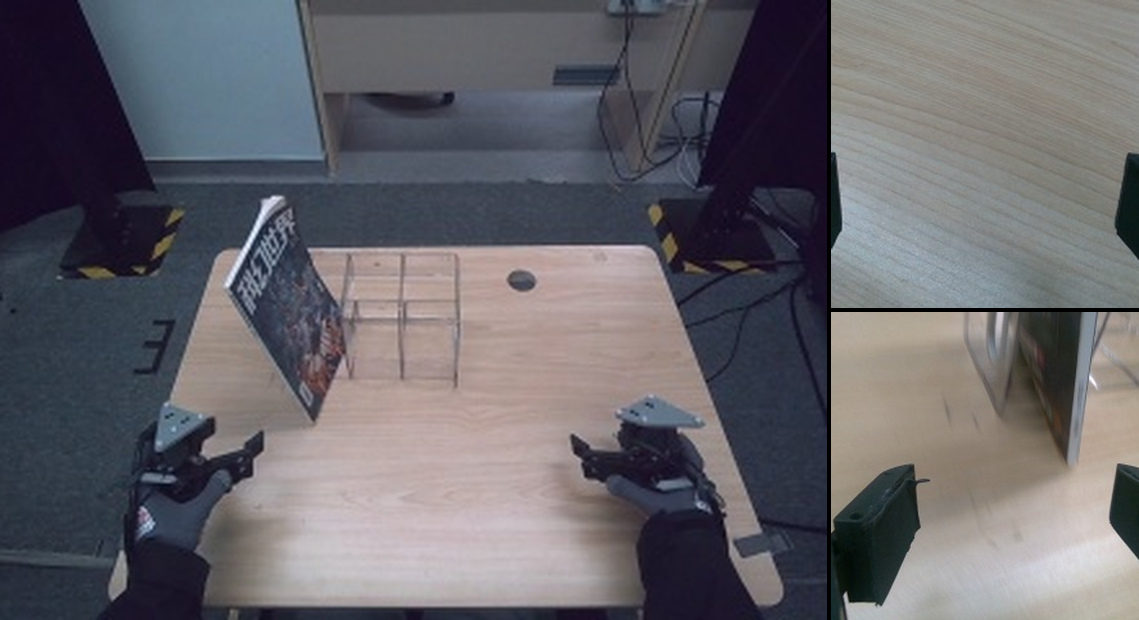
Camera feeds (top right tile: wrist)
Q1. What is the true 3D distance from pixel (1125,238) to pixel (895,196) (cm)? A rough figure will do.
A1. 9

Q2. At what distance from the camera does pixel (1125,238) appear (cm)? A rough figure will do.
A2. 10

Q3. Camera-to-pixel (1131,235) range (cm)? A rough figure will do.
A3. 10

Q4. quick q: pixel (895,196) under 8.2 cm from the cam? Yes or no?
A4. no

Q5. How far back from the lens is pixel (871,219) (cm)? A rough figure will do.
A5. 14

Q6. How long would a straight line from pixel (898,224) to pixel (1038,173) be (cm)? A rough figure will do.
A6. 7

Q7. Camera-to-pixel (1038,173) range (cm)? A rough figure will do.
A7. 16

